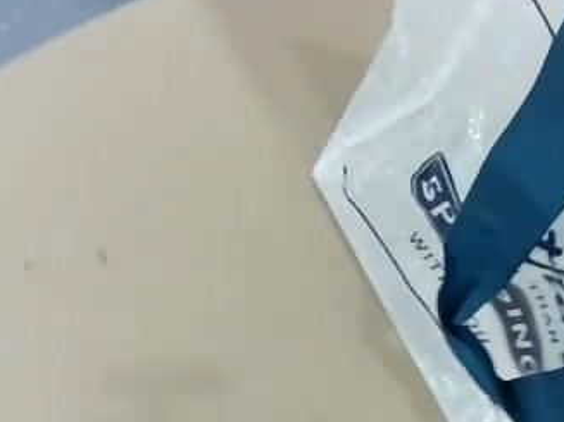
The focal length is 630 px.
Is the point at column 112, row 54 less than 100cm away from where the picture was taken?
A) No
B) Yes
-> B
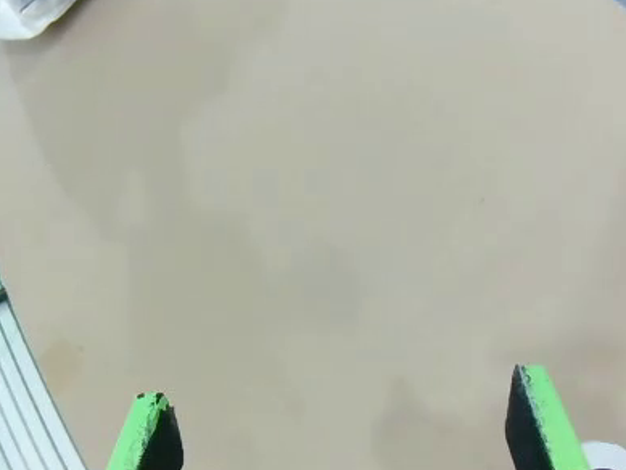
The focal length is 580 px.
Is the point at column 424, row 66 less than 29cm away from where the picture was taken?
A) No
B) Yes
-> A
